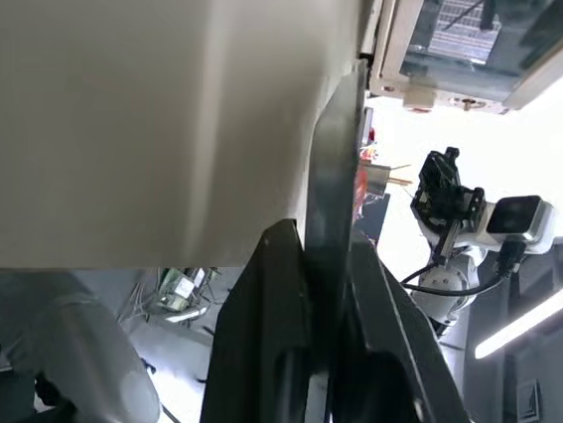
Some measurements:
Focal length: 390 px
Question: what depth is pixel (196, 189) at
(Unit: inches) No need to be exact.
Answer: 4 inches.

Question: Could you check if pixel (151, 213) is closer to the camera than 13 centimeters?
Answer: Yes.

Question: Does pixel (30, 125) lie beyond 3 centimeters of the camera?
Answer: Yes.

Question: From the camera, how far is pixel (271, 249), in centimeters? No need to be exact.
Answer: 7 centimeters.

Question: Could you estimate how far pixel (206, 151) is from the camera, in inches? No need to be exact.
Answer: 4 inches.

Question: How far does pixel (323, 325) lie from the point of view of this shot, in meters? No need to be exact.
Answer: 0.07 meters.

